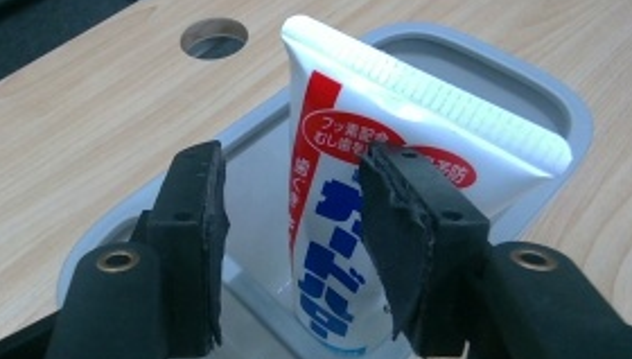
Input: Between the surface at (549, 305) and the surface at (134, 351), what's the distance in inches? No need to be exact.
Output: 2
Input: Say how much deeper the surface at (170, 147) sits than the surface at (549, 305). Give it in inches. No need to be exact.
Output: 9
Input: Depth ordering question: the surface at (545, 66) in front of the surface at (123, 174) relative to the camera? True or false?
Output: False.
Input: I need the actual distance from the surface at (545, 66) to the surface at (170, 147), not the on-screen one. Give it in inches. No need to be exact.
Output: 10
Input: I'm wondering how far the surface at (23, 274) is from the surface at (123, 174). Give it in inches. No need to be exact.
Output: 3
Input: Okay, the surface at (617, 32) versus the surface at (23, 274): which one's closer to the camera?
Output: surface at (23, 274)
